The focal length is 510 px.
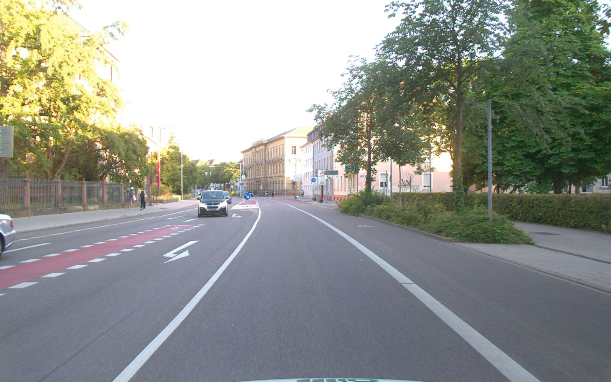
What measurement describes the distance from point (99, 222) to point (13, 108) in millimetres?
9057

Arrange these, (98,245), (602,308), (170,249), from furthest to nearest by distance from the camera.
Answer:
(98,245) > (170,249) > (602,308)

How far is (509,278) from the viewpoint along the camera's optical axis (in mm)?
9419

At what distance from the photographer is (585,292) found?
811 centimetres

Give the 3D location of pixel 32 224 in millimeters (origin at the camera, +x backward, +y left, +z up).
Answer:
(-24731, 13368, -1673)

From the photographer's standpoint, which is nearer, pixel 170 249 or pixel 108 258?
pixel 108 258

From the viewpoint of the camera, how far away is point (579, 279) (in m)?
9.25

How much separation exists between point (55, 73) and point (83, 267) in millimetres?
23529

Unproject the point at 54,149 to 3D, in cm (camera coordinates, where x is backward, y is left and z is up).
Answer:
(-4045, 2016, 290)

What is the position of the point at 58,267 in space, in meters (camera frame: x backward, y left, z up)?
(-10.51, 5.16, -1.56)

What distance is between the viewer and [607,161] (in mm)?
32310

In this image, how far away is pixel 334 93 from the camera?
3599 centimetres

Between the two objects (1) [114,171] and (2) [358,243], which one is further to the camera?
(1) [114,171]

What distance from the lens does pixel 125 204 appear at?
44338 millimetres

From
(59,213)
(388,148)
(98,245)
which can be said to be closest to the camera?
(98,245)

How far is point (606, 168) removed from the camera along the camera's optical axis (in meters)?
27.7

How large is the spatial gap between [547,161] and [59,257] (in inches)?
1054

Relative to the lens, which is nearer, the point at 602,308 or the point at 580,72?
the point at 602,308

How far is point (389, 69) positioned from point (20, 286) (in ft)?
45.4

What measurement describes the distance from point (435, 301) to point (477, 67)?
13404 millimetres

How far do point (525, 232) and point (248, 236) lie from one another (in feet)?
33.1

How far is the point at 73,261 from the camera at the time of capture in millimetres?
11582

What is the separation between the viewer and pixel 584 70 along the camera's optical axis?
29.5 m
